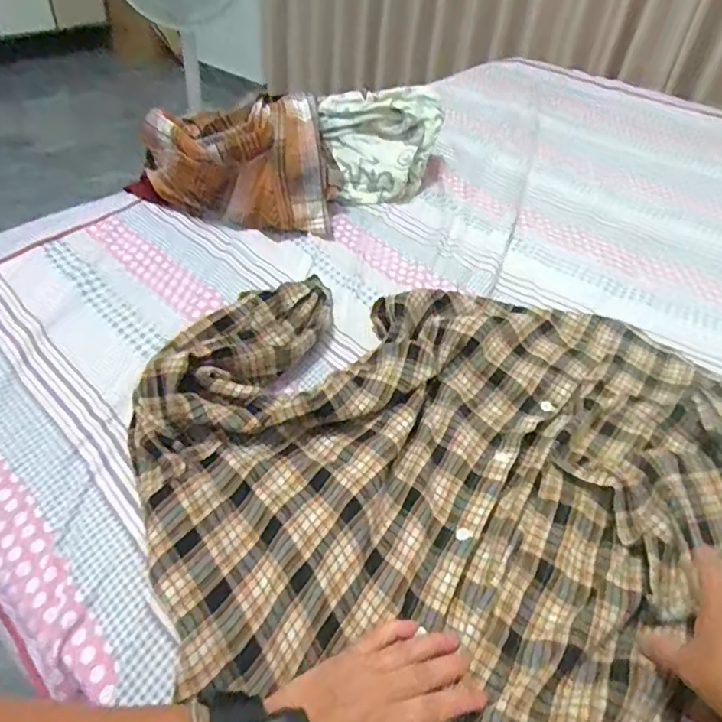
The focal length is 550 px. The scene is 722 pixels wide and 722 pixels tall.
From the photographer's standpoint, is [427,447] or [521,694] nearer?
[521,694]

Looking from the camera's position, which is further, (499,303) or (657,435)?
(499,303)

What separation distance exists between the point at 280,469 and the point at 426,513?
135 mm

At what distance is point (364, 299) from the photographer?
0.70m

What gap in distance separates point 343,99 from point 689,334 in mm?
650

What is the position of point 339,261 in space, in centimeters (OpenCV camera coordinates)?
(-3.0, -13.7, 75.8)

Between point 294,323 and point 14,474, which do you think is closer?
point 14,474

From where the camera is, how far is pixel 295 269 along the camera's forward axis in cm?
73.5

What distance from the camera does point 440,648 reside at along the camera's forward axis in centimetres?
40.2

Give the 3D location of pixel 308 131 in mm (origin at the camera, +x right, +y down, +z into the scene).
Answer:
(-73, -317, 757)

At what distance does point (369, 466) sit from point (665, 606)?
0.26 metres

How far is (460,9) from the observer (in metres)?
1.74

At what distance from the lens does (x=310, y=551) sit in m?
0.44

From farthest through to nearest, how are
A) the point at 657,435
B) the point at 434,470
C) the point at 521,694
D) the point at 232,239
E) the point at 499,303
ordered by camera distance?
the point at 232,239
the point at 499,303
the point at 657,435
the point at 434,470
the point at 521,694

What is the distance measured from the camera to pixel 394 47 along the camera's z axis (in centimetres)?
196.3

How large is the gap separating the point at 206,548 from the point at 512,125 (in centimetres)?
106.4

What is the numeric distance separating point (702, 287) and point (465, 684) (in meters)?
0.67

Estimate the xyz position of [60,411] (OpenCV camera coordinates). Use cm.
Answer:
(-28.7, 4.8, 52.1)

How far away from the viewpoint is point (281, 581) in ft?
1.39

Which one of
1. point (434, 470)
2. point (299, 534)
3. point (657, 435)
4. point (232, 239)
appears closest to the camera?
point (299, 534)

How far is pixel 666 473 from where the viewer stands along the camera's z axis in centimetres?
48.6

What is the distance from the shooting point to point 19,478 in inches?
18.48

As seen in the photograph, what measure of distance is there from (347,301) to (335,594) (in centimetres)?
37.5
